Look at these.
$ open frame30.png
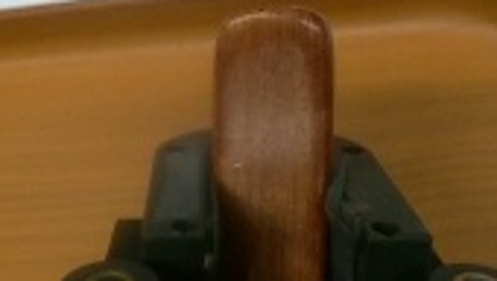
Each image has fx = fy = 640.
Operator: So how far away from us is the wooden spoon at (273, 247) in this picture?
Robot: That's 8.3cm.
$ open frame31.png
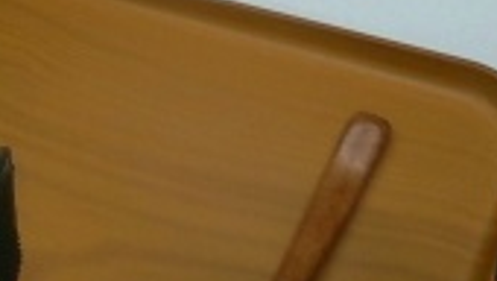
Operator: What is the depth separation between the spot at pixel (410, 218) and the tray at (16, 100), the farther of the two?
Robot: About 6.1cm further away.
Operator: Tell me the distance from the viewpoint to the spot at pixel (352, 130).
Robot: The spot at pixel (352, 130) sits about 24.4cm away.
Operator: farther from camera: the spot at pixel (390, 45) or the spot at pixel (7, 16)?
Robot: Looks like the spot at pixel (7, 16).
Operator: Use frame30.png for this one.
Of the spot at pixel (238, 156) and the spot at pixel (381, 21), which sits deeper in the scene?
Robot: The spot at pixel (381, 21) is deeper.
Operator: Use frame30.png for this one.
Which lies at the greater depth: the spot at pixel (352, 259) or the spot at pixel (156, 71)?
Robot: The spot at pixel (156, 71), by depth.
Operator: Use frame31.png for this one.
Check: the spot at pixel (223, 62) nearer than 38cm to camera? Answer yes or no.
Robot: yes
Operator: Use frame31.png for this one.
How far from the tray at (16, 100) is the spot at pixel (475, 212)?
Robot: It's about 19.8cm.
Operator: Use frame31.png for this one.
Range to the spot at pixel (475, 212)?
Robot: 22.2cm from the camera.
